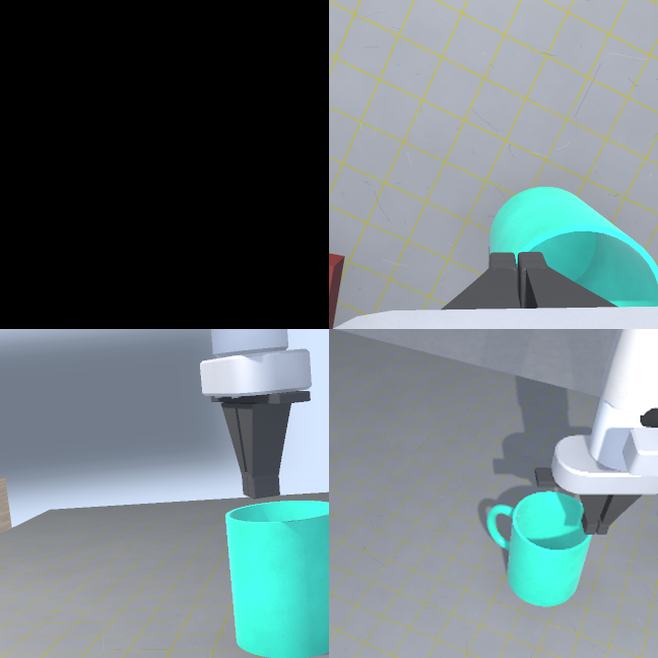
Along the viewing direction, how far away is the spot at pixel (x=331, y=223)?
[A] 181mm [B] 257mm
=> B
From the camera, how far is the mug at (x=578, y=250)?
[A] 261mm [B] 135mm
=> A
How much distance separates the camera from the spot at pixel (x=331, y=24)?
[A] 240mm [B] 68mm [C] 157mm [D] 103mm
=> A
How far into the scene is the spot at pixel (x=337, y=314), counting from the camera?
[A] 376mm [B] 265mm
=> B
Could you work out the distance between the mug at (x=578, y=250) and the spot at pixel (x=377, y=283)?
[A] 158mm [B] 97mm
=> A
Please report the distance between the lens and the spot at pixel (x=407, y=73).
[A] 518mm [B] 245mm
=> B
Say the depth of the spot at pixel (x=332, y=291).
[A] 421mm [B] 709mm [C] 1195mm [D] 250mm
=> D
